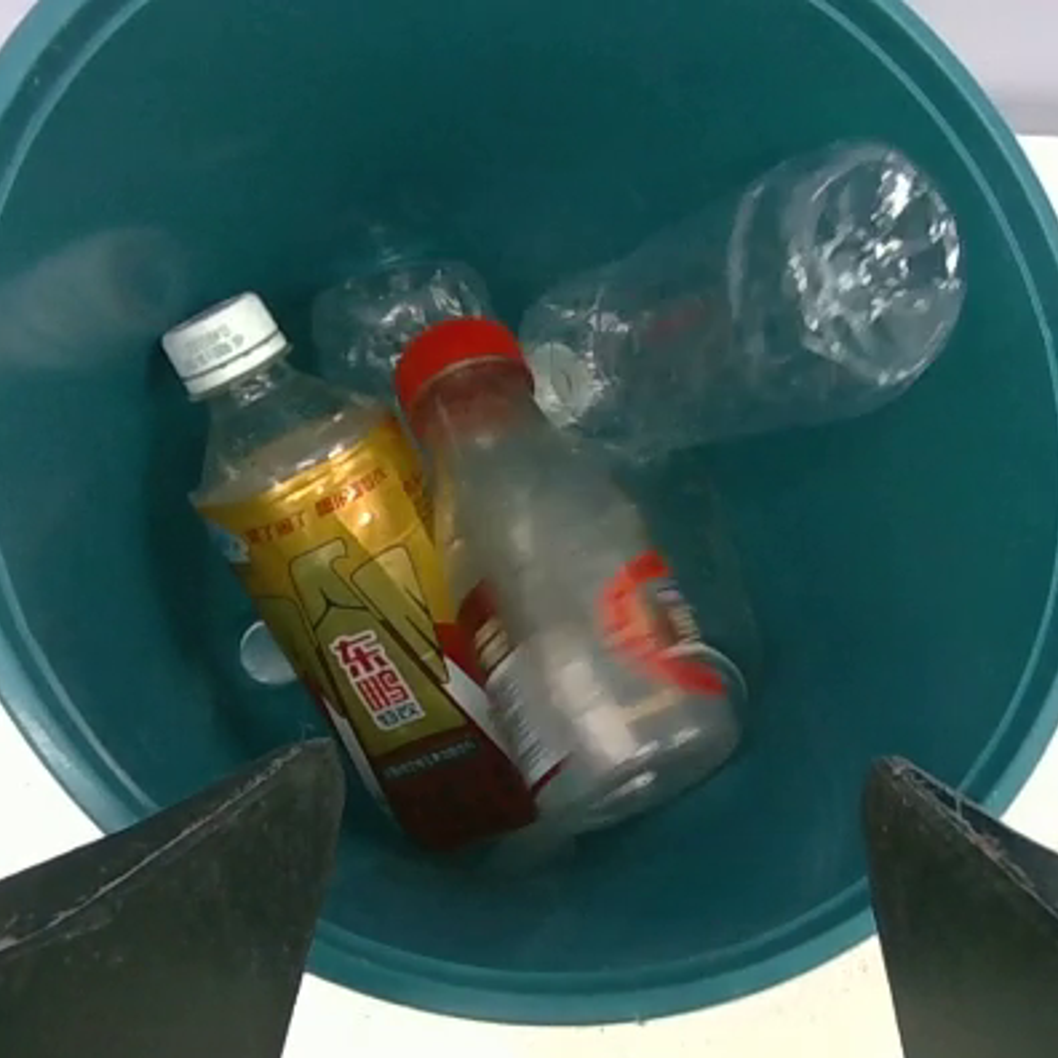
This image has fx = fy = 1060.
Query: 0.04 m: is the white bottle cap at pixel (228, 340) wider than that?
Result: no
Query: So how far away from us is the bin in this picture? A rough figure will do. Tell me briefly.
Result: Maybe 0.23 m.
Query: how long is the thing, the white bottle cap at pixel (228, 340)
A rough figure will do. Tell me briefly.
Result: I'd guess 0.03 m.
